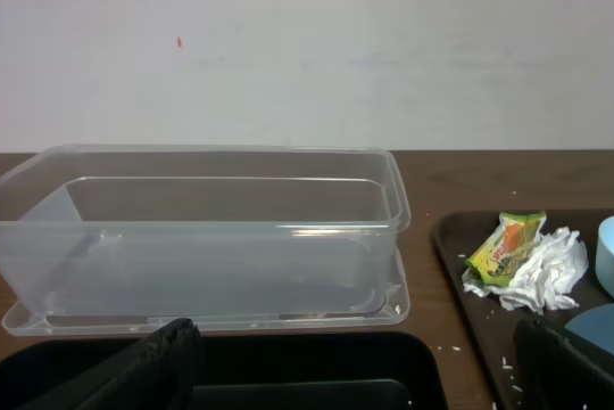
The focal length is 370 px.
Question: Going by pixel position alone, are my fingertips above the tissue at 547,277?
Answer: No

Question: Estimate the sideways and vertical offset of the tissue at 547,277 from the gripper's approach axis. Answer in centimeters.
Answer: 16.9 centimeters to the right, then 12.7 centimeters down

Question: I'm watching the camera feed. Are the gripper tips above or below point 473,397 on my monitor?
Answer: Above

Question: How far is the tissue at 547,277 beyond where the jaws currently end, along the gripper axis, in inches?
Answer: Around 7.6 inches

